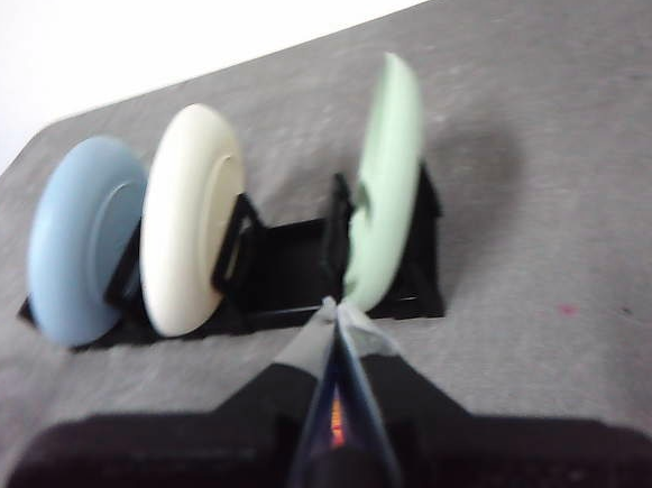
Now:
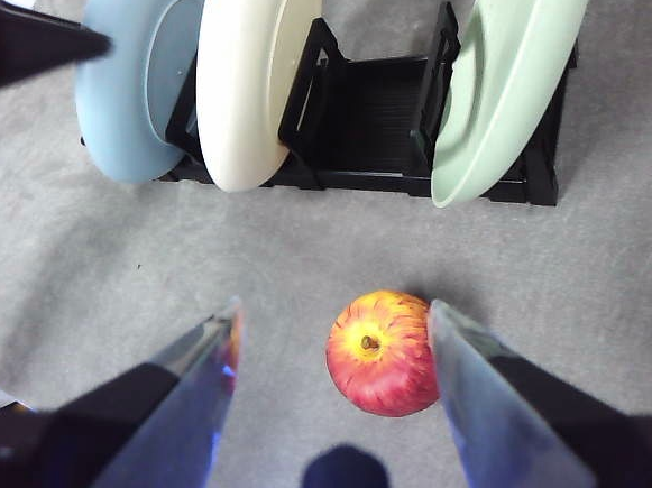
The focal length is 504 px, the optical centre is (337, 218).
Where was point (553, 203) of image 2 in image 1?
[442, 314]
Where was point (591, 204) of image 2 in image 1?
[470, 311]
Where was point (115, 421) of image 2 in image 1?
on the gripper
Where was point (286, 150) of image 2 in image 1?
[218, 297]
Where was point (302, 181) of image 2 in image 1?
[232, 327]
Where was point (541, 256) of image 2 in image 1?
[440, 358]
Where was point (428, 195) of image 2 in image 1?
hidden
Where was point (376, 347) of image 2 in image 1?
hidden
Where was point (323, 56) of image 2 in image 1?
[247, 225]
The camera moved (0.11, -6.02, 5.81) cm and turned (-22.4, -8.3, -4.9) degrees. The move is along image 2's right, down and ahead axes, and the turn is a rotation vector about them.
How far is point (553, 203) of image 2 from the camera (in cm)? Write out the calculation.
In image 1: (442, 314)
Lens distortion: small
With the camera's turn undone = (442, 314) rotated by (22.4, 8.3, 4.9) degrees = (521, 127)
Disparity in y = 127 - 203 = -76 px
Pixels from centre = 127 - 218 = -91 px
Depth = (focal length × move down - pixels from centre × move ahead) / disparity = (504 × (-6.02) - (-91) × 5.81) / (-76) = (-3034.08 - (-528.71)) / (-76) = -2505.37 / (-76) = 33.0 cm
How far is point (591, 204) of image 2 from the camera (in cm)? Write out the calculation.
In image 1: (470, 311)
Lens distortion: small
With the camera's turn undone = (470, 311) rotated by (22.4, 8.3, 4.9) degrees = (552, 126)
Disparity in y = 126 - 204 = -78 px
Pixels from centre = 126 - 218 = -92 px
Depth = (focal length × move down - pixels from centre × move ahead) / disparity = (504 × (-6.02) - (-92) × 5.81) / (-78) = (-3034.08 - (-534.52)) / (-78) = -2499.56 / (-78) = 32.0 cm
